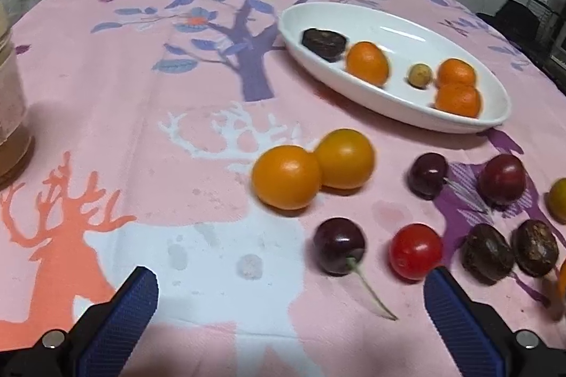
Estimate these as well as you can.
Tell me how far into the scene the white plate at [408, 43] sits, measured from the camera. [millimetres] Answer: 379
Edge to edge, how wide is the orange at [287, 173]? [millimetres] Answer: 36
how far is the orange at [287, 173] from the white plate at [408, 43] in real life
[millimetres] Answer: 315
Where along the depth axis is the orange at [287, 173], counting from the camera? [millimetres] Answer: 166
